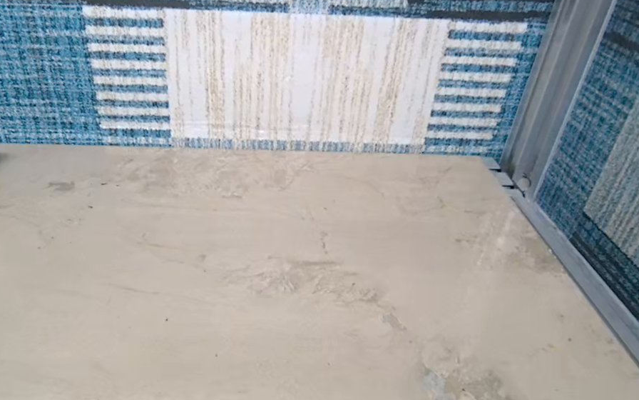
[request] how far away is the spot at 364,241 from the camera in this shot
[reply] ~361 millimetres
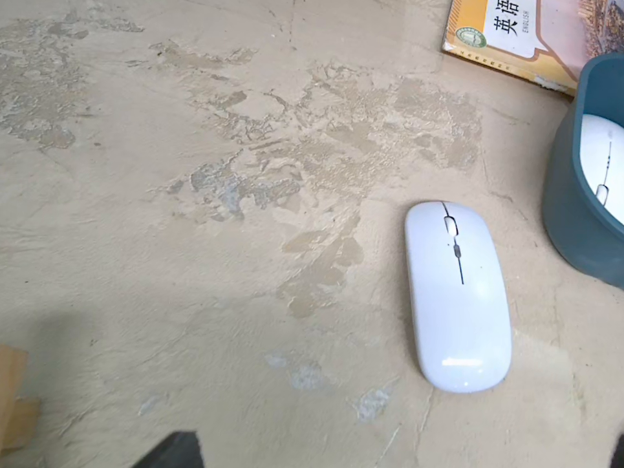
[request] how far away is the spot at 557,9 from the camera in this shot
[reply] ~377 millimetres
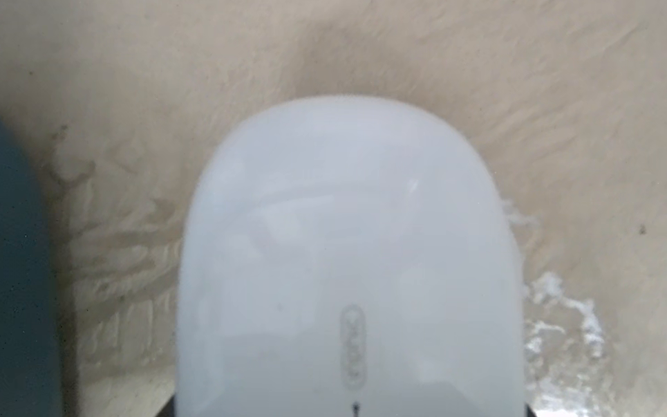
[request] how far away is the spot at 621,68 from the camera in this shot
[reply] ~101 millimetres
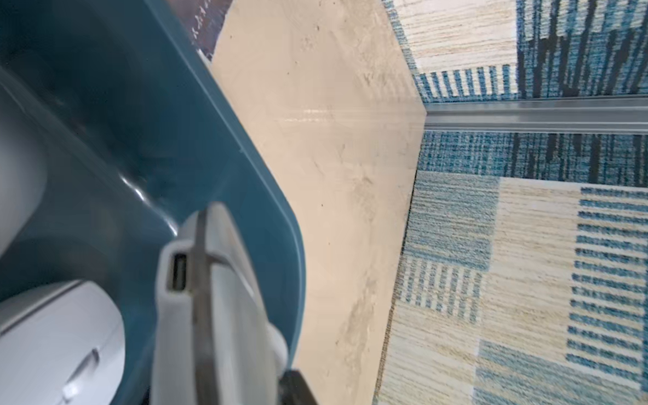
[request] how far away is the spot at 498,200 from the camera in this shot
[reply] ~615 millimetres
